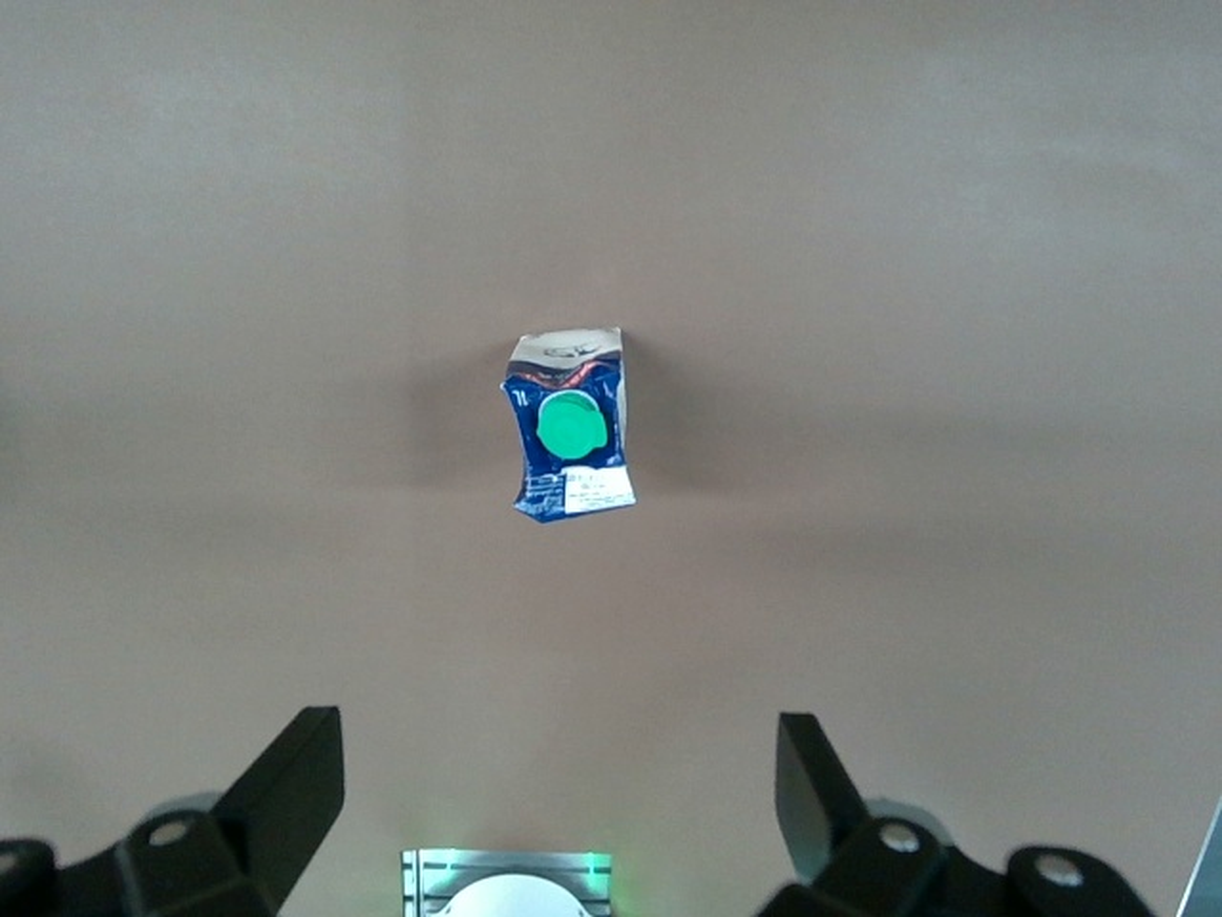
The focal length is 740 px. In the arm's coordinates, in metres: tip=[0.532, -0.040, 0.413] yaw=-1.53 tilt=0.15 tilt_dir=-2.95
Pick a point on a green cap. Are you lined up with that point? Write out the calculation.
Green cap: pixel (569, 419)
Going straight down, the gripper lands at: (579, 466)
Offset right in the picture ≈ -0.004 m
Offset up in the picture ≈ 0.025 m
Picture right, in the arm's axes = (cos(yaw), sin(yaw)) = (cos(-1.53), sin(-1.53)) = (0.041, -0.999)
Picture up, in the arm's axes = (-sin(yaw), cos(yaw)) = (0.999, 0.041)
Move = offset right × picture right + offset up × picture up = -0.004 × (0.041, -0.999) + 0.025 × (0.999, 0.041) = (0.025, 0.005) m
Target = tip + move = (0.532, -0.040) + (0.025, 0.005) = (0.557, -0.035) m
Length of the move = √(0.025² + 0.005²) = 0.025 m
Lined up (within 0.02 m)? 0.025 ≥ 0.02, so no
